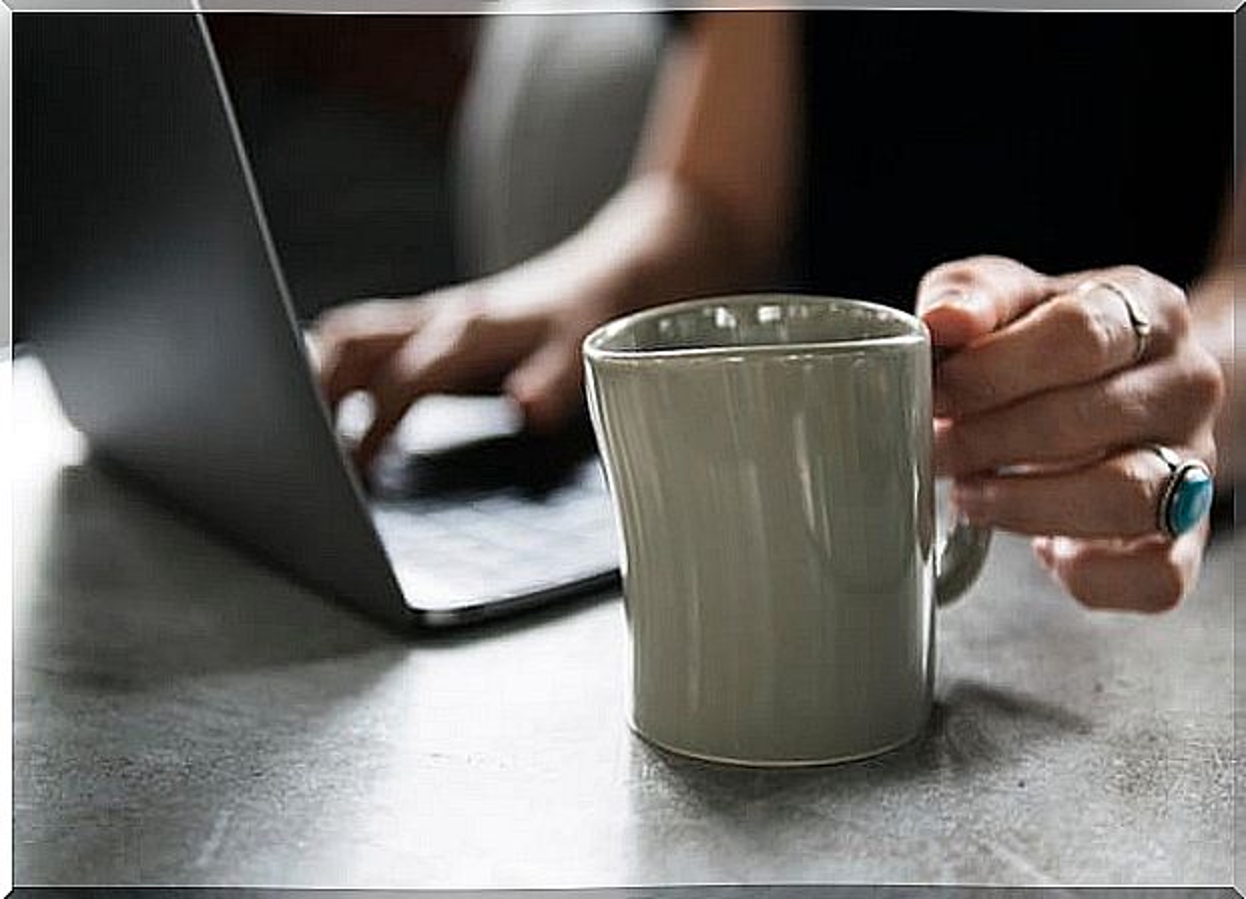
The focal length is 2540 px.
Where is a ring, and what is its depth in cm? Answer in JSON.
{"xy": [1182, 492], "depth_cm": 73.6}
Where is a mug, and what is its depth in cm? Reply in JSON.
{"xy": [777, 524], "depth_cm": 63.3}
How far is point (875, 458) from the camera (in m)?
0.636
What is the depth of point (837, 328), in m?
0.684
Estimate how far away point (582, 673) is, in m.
0.713
